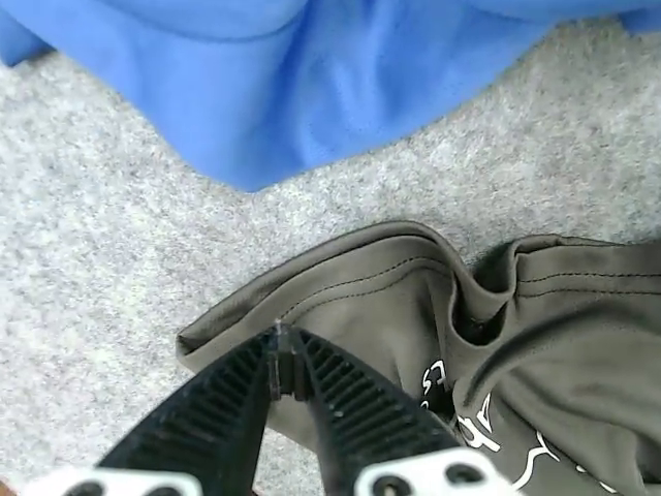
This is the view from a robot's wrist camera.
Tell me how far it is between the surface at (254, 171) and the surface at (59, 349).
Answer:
approx. 12.7 centimeters
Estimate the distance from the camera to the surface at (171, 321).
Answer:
approx. 19.0 centimeters
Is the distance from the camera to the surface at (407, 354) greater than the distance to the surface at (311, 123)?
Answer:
yep
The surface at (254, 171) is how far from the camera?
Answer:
approx. 13.8 centimeters
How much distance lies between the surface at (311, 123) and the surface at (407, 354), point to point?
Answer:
approx. 10.0 centimeters
